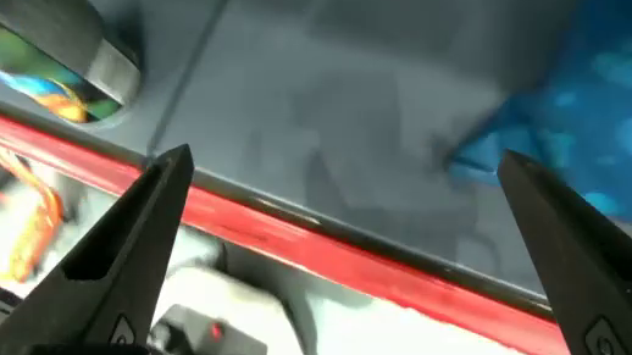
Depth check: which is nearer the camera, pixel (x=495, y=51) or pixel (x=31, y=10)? pixel (x=31, y=10)
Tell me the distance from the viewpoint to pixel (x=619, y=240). ~8.3 cm
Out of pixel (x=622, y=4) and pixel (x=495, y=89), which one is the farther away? pixel (x=495, y=89)
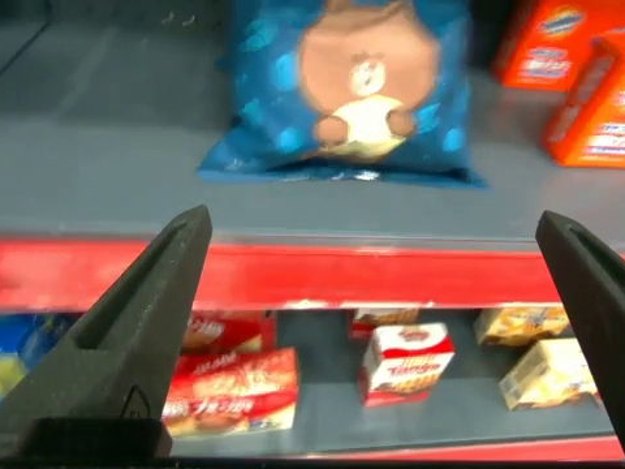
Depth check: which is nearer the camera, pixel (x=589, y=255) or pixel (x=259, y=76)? pixel (x=589, y=255)
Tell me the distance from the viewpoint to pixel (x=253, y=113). ~28.8 cm
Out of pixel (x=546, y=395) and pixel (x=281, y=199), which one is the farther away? pixel (x=546, y=395)
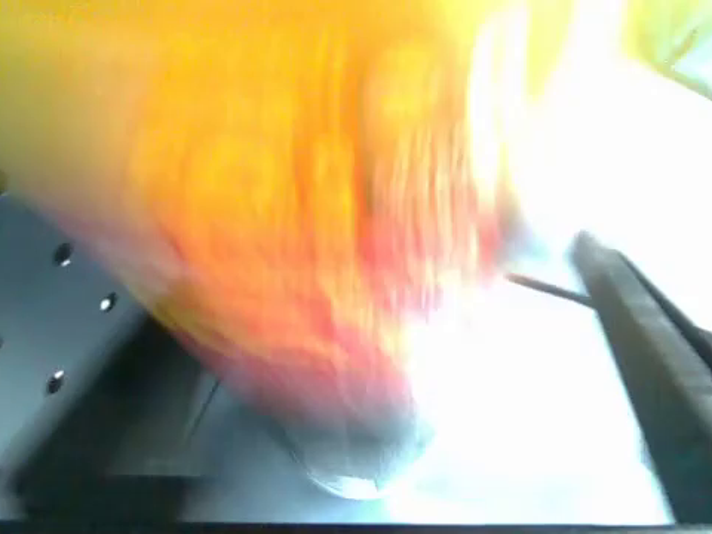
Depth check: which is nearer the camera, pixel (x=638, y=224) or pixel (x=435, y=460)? pixel (x=435, y=460)
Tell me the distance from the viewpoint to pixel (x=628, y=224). ~25.9 cm
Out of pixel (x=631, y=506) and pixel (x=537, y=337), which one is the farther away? pixel (x=537, y=337)
